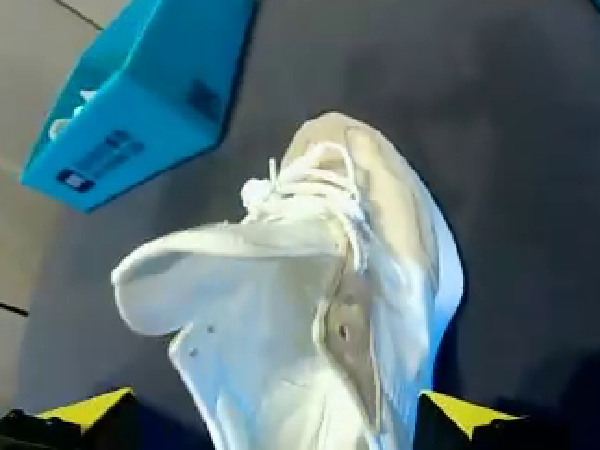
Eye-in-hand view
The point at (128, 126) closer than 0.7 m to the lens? yes
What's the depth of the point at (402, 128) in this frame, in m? 0.286
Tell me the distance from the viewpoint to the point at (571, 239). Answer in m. 0.183
